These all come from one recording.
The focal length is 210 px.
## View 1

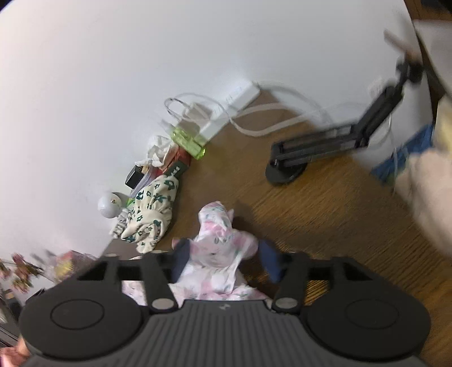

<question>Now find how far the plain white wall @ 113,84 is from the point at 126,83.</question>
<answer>4 cm.</answer>
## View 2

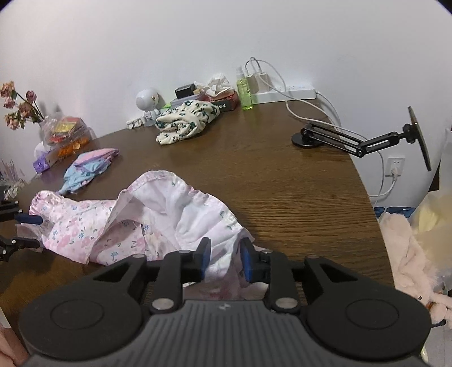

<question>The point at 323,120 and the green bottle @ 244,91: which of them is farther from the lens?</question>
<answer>The green bottle @ 244,91.</answer>
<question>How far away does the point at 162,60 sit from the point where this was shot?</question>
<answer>60 cm.</answer>
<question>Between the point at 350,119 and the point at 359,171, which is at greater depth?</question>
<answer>The point at 359,171.</answer>
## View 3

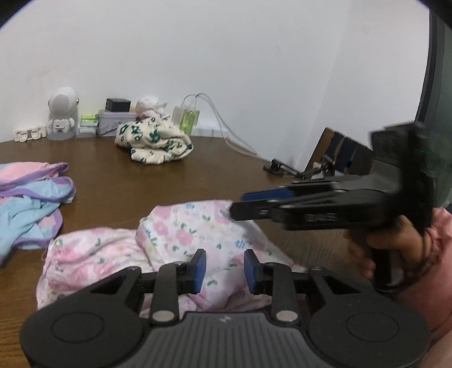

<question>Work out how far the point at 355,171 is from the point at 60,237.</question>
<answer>100 cm.</answer>
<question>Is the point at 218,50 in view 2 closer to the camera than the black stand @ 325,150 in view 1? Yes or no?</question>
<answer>No.</answer>
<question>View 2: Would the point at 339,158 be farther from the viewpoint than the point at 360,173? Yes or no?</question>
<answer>No.</answer>
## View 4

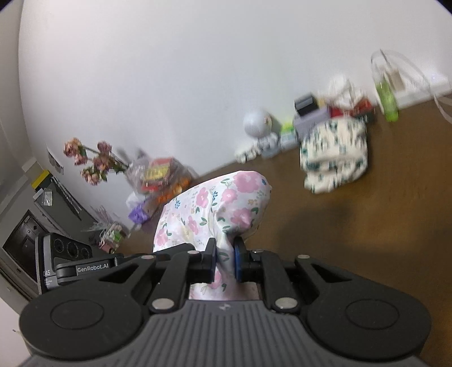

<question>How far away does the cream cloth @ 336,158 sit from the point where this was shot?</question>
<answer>31 cm.</answer>
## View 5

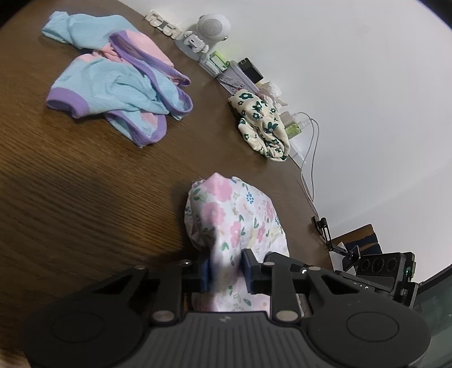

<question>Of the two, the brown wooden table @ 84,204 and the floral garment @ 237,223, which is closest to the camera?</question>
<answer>The brown wooden table.</answer>
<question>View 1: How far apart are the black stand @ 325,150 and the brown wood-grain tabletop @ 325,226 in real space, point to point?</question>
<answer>8 cm.</answer>
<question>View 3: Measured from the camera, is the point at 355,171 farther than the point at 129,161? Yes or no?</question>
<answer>Yes.</answer>
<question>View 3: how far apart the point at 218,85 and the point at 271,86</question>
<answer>29 cm.</answer>
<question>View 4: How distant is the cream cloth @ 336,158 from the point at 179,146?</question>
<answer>69 cm.</answer>
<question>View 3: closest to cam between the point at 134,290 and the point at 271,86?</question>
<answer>The point at 134,290.</answer>
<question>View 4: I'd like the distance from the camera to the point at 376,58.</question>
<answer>33 cm.</answer>
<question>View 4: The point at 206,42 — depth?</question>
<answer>50 cm.</answer>
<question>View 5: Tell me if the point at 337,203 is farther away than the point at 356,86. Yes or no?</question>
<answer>Yes.</answer>
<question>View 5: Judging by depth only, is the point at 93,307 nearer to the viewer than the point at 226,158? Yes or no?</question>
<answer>Yes.</answer>
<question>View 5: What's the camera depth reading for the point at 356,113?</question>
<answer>62 cm.</answer>
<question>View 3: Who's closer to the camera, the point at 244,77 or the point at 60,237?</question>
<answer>The point at 60,237.</answer>
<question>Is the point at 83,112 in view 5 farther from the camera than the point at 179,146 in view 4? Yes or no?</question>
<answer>No.</answer>
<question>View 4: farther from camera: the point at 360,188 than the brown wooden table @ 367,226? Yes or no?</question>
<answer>Yes.</answer>
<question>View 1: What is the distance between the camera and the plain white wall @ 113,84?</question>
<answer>44 cm.</answer>
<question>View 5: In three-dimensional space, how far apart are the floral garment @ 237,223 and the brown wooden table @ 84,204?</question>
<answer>10 cm.</answer>
